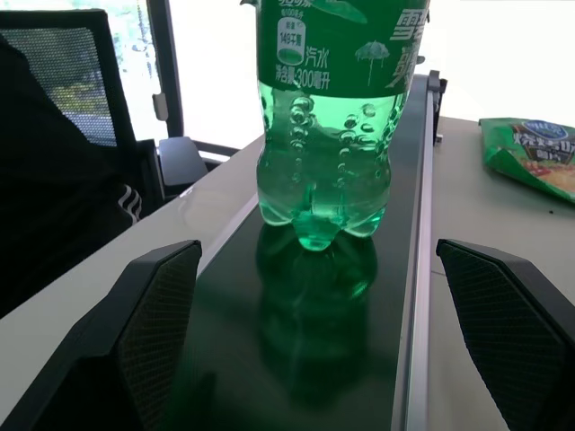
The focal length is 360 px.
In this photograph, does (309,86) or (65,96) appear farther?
(65,96)

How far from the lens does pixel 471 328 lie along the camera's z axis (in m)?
0.086

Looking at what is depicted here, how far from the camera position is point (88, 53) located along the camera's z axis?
72.8 centimetres

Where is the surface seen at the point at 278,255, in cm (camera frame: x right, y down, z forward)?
(-0.4, 1.7, 16.3)

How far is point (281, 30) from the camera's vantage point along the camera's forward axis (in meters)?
0.117

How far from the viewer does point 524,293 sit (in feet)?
0.221

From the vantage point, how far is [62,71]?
719 millimetres

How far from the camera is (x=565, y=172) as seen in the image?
361 millimetres

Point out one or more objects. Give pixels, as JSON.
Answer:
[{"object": "bottle", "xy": [329, 136]}]

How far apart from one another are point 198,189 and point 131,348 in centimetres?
30.2

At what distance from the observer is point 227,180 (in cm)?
36.8

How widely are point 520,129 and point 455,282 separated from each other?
1.412 feet

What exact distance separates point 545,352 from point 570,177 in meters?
0.388

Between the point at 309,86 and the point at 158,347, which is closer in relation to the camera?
the point at 158,347

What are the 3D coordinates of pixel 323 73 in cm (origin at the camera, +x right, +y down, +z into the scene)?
(1.3, -5.0, 12.1)

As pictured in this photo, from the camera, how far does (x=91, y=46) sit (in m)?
0.725

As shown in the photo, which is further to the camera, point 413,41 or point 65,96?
point 65,96
